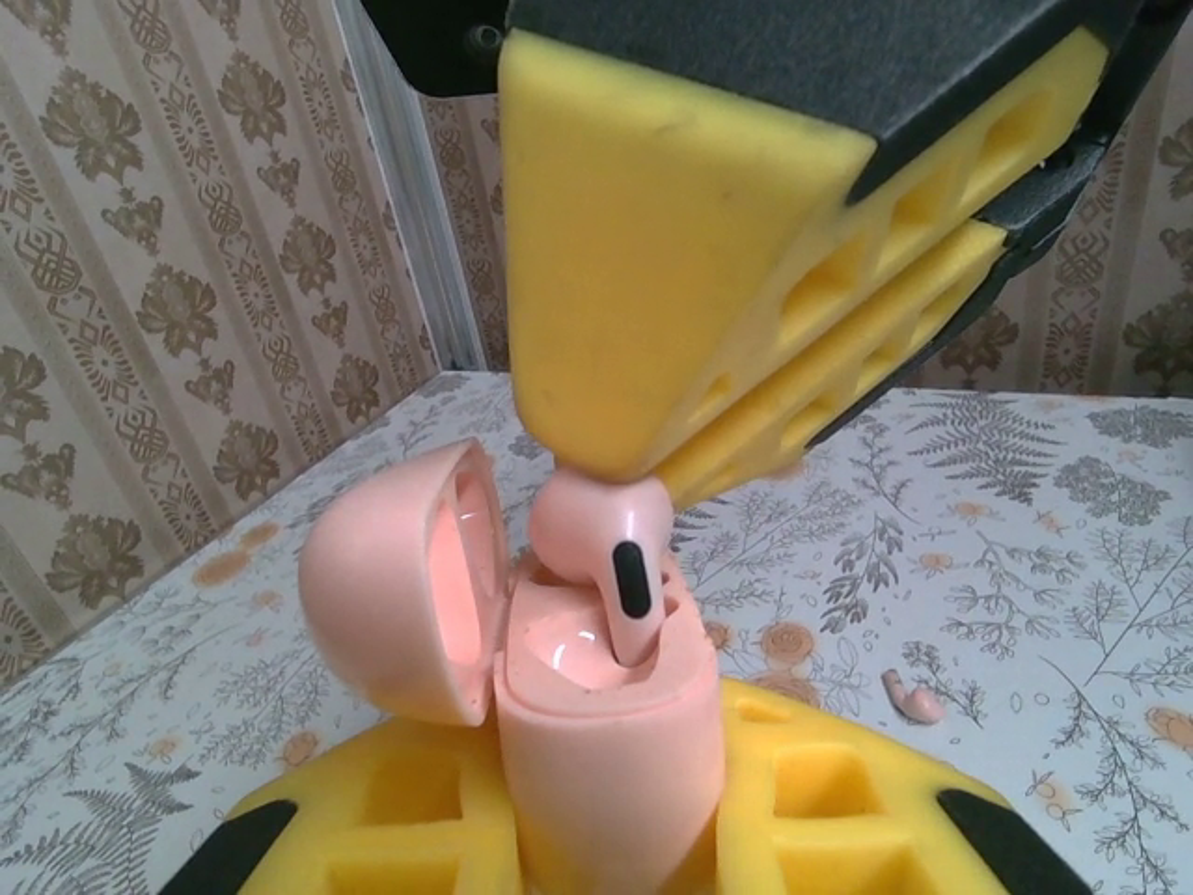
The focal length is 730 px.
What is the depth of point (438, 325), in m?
0.827
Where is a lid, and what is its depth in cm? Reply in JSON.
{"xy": [403, 564], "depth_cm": 5.7}
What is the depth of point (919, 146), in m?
0.055
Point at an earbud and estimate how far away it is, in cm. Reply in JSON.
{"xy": [599, 532], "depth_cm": 7.1}
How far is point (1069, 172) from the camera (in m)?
0.098
